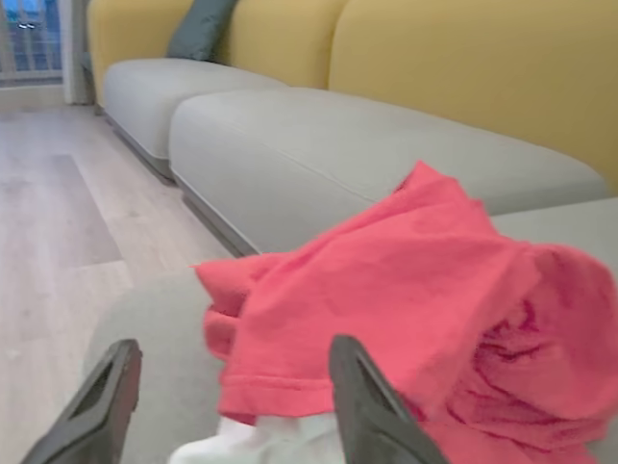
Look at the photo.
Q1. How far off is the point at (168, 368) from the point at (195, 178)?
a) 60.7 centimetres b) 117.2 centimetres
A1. b

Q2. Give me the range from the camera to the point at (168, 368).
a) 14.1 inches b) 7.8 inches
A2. a

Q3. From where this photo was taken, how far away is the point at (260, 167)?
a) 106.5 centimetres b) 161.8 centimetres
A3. a

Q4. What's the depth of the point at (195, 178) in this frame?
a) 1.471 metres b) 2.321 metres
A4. a

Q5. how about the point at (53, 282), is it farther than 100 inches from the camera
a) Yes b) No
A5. b

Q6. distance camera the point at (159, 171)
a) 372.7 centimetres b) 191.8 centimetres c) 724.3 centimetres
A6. b

